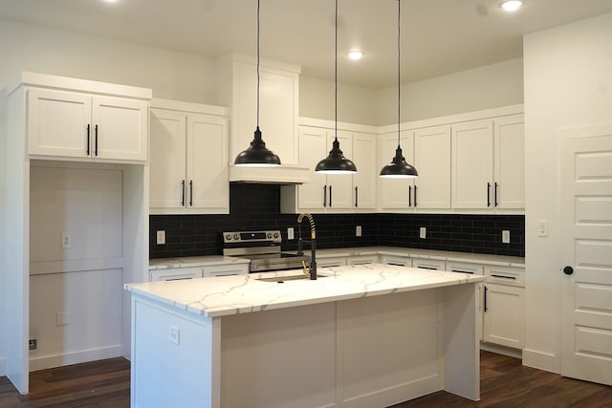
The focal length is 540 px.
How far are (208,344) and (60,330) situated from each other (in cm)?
259

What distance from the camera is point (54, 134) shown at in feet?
13.5

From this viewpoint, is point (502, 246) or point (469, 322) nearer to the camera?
point (469, 322)

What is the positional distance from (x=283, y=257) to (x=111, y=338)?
177cm

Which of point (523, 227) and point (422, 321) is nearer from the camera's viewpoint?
point (422, 321)

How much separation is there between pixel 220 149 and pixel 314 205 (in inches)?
50.3

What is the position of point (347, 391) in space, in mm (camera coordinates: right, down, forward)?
(273, 1230, 3553)

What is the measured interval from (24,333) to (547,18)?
4.74m

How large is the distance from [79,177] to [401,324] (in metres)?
3.00

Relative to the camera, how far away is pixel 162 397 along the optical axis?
3131 mm

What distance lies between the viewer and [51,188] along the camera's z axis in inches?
180

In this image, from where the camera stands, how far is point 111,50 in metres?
4.93

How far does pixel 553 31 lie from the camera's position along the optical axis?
180 inches

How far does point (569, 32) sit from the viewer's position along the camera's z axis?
4.47 metres

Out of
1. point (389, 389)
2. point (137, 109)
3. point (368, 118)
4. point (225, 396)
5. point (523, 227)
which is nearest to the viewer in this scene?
point (225, 396)

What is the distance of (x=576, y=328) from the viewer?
14.4 feet

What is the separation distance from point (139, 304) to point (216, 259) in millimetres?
1735

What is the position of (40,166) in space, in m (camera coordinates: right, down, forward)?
(-2.21, -0.31, 4.51)

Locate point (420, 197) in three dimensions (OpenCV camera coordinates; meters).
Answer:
(1.26, -0.07, 5.98)

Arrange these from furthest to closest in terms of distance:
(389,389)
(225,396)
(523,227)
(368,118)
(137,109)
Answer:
(368,118)
(523,227)
(137,109)
(389,389)
(225,396)

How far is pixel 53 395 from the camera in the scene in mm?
3973

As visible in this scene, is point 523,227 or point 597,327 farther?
point 523,227

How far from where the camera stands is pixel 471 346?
3934 millimetres
